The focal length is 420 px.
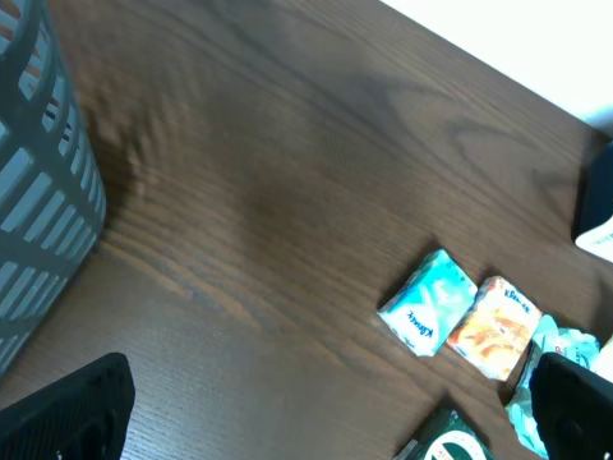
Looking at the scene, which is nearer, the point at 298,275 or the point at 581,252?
the point at 298,275

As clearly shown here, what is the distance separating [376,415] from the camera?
12.97 inches

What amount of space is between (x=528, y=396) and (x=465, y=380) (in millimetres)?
55

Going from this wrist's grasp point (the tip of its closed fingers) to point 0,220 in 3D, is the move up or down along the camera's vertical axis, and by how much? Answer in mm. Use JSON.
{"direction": "up", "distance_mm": 38}

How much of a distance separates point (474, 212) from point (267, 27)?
10.45 inches

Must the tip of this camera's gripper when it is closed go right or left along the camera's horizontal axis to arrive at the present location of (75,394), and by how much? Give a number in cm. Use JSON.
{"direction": "left", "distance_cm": 4.8}

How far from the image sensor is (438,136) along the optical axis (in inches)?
15.98

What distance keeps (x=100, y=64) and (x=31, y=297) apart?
20.4 centimetres

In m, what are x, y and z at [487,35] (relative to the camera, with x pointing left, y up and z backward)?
(-0.186, 0.200, -0.414)

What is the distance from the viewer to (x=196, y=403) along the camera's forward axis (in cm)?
30.6

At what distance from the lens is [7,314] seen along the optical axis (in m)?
0.228

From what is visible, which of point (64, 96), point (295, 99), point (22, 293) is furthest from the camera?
point (295, 99)

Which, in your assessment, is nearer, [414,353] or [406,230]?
[414,353]

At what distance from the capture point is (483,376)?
356 mm

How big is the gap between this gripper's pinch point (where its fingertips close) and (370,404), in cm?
26.3

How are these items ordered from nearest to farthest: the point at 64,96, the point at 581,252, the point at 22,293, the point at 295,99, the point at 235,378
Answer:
the point at 64,96, the point at 22,293, the point at 235,378, the point at 295,99, the point at 581,252

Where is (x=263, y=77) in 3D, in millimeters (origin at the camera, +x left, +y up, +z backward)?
(38, 139, -381)

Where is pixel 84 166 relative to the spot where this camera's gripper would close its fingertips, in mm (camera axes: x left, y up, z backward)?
(125, 68, -137)

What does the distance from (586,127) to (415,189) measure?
23.8cm

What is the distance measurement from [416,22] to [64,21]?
1.089ft

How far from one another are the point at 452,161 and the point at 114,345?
1.097 feet

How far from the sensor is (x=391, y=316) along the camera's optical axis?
0.326m

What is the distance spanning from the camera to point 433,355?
35.1cm

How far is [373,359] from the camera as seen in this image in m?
0.340

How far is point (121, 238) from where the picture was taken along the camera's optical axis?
323 millimetres

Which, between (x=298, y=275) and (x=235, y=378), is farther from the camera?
(x=298, y=275)

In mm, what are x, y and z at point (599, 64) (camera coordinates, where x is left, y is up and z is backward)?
(-289, 163, -390)
